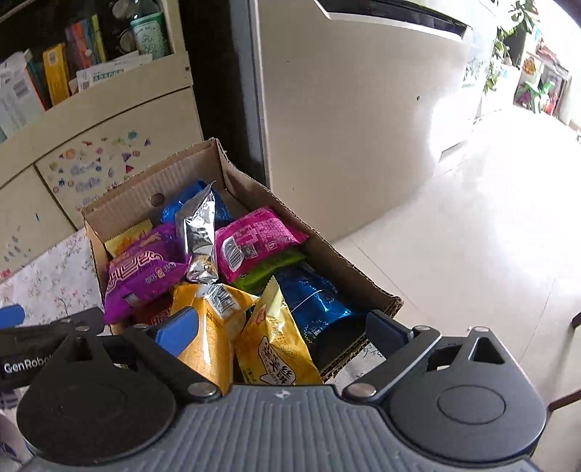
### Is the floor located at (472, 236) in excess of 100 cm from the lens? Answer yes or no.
No

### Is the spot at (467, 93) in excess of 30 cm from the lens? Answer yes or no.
Yes

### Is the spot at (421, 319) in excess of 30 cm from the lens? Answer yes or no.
Yes

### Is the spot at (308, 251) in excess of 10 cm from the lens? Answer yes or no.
Yes

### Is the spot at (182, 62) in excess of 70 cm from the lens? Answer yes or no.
No

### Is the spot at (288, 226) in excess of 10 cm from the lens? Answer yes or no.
Yes

